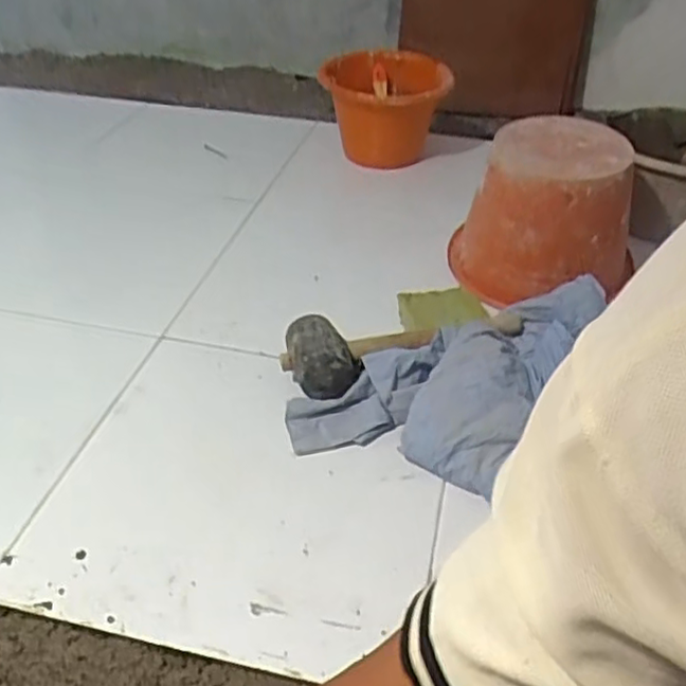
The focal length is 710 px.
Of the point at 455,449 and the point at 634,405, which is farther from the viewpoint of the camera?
the point at 455,449

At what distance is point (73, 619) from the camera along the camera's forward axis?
642 millimetres

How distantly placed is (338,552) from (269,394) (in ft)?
0.815

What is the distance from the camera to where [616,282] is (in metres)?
1.037

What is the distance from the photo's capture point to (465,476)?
756 millimetres

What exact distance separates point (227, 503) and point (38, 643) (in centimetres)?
21.1

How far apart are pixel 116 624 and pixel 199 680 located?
94 millimetres

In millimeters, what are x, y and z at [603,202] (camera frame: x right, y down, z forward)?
(347, -187, 944)

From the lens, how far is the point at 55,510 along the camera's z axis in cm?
72.1

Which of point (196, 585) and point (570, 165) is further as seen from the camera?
point (570, 165)

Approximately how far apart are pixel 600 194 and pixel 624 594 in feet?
2.715

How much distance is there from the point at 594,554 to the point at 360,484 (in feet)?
1.895

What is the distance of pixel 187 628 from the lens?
635mm

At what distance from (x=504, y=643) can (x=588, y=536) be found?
0.196 feet

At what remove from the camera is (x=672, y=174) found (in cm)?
109.3

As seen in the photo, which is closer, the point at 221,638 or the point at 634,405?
the point at 634,405

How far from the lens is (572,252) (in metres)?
0.979

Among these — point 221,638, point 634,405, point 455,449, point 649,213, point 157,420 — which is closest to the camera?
point 634,405

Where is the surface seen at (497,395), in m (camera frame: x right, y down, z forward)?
(0.173, 0.059, 0.796)

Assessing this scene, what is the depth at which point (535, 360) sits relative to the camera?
87.1 cm

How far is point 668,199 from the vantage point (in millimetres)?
1150

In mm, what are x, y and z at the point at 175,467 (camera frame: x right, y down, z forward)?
(-184, 136, 778)

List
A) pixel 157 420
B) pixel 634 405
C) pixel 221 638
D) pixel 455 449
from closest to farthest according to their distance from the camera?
pixel 634 405, pixel 221 638, pixel 455 449, pixel 157 420
